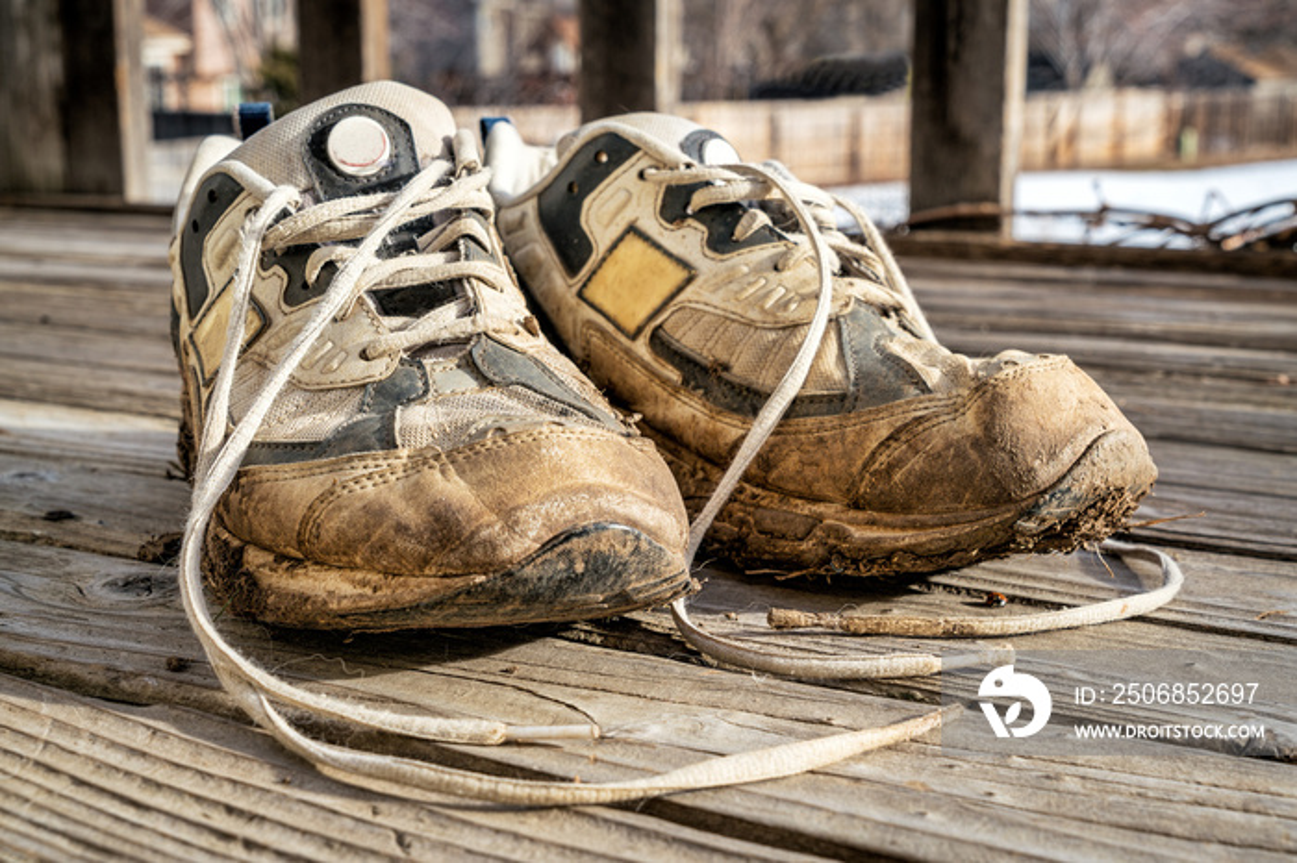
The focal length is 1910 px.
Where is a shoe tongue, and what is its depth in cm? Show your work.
Pixel: (352, 141)
Edges: (232, 158), (454, 123)
Size in the image = sqrt((454 - 232)**2 + (158 - 123)**2) = 225 px
Actual size ~ 6.0 cm
Distance = focal length * actual size / size in the image = 1910 * 6.0 / 225 = 50.9 cm
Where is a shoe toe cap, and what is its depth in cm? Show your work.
Pixel: (458, 500)
Edges: (225, 519), (673, 486)
Size in the image = sqrt((673 - 225)**2 + (519 - 486)**2) = 449 px
Actual size ~ 10.1 cm
Distance = focal length * actual size / size in the image = 1910 * 10.1 / 449 = 43.0 cm
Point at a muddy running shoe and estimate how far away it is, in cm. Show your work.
Pixel: (736, 326)
Edges: (486, 149), (1097, 537)
Size in the image = sqrt((1097 - 486)**2 + (537 - 149)**2) = 724 px
Actual size ~ 19.3 cm
Distance = focal length * actual size / size in the image = 1910 * 19.3 / 724 = 50.9 cm
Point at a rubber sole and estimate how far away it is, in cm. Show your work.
Pixel: (908, 536)
Edges: (690, 513), (1138, 502)
Size in the image = sqrt((1138 - 690)**2 + (513 - 502)**2) = 448 px
Actual size ~ 11.3 cm
Distance = focal length * actual size / size in the image = 1910 * 11.3 / 448 = 48.2 cm
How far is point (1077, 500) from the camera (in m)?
0.47
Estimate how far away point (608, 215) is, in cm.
54.0
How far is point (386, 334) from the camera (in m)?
0.47
